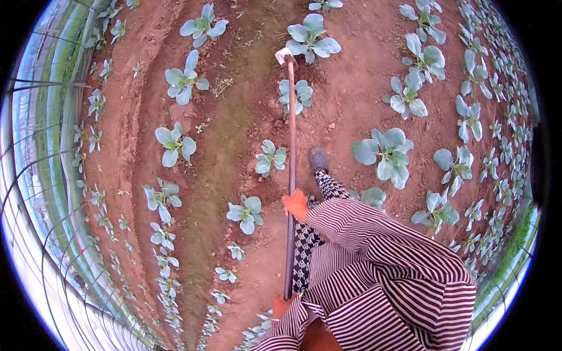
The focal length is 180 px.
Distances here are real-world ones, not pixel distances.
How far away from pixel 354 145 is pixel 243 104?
2.408 ft

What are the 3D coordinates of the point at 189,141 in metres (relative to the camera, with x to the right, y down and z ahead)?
(-0.529, -0.165, 1.068)

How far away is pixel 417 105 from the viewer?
0.744 metres

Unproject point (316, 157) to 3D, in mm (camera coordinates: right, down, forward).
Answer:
(281, -60, 1080)

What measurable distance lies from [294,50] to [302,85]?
209mm

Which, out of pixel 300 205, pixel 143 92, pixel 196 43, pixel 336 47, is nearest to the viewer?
pixel 300 205

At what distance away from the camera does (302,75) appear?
934 mm

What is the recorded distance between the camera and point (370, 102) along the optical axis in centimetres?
96.4

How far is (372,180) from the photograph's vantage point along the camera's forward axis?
3.360 ft

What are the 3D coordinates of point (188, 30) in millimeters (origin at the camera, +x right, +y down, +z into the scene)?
(-529, -873, 810)

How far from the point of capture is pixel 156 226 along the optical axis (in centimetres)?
127.8

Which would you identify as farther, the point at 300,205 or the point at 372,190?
the point at 372,190

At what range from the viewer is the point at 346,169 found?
3.550 ft

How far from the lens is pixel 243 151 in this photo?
3.870 feet

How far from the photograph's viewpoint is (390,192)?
1.050 metres

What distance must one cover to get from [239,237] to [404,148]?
129.2 centimetres

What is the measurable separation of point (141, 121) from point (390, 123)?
72.90 inches

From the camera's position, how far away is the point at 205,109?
1110mm

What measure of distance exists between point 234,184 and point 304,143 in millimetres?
568

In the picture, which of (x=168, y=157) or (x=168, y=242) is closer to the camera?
(x=168, y=157)

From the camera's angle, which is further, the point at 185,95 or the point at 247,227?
the point at 247,227

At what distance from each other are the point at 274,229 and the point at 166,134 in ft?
3.354

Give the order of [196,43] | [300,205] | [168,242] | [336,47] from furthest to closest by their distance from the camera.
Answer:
[168,242] > [196,43] > [336,47] > [300,205]
